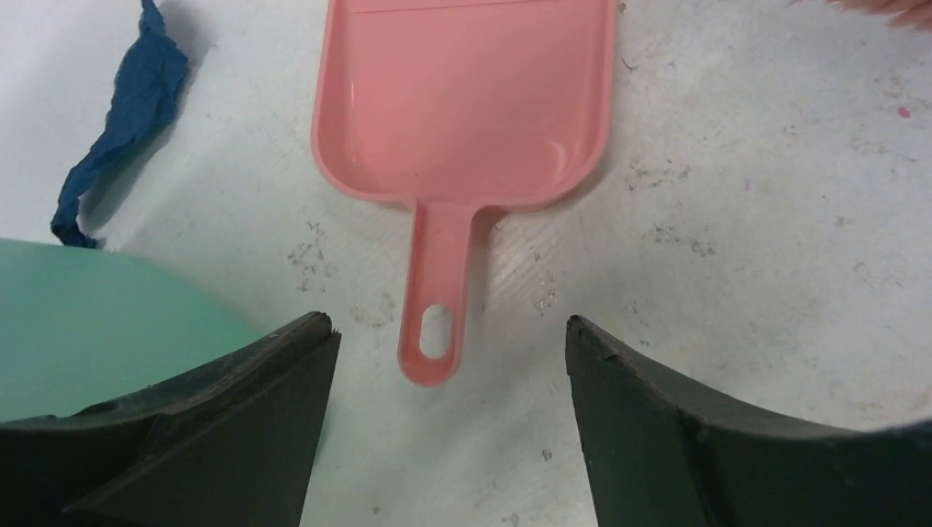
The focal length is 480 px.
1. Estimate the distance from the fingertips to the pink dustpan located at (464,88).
14.3 cm.
